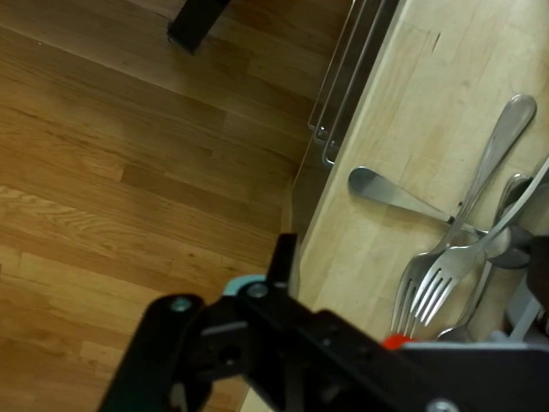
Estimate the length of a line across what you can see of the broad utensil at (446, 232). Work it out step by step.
Real span ≈ 20.4 cm
Edges: (391, 332), (523, 95)
Span in pixels = √((523 − 391)² + (332 − 95)²) = 271 px
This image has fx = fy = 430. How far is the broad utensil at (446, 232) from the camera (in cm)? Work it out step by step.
Depth = focal length × real span / span in pixels = 430 × 20.4 / 271 = 32.4 cm
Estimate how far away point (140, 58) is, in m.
1.099
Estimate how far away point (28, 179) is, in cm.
116.3
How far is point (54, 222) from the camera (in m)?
1.202
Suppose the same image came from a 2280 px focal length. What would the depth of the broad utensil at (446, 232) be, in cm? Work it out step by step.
Depth = focal length × real span / span in pixels = 2280 × 20.4 / 271 = 171.6 cm
